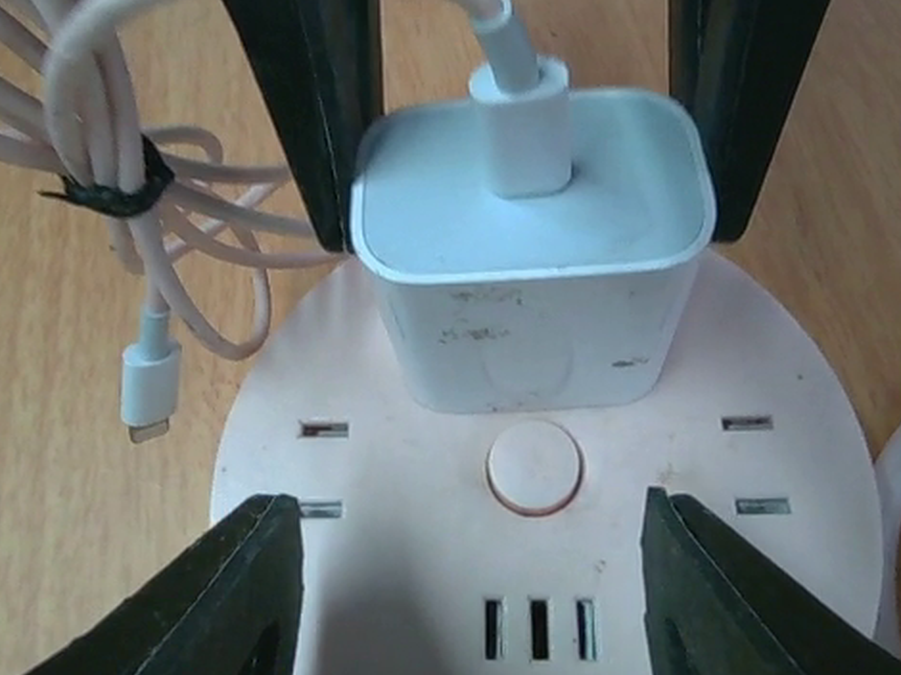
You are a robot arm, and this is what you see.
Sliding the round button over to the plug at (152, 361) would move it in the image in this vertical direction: up.
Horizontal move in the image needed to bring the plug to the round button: right.
